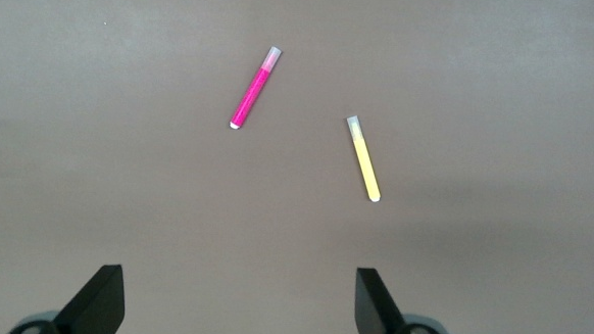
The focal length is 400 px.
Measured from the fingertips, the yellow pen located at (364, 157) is 44.2 cm away.
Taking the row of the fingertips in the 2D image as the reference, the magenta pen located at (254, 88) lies above it.
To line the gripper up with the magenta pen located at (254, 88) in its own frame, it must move 7.7 cm up.
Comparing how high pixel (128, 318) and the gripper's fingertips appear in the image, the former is lower.
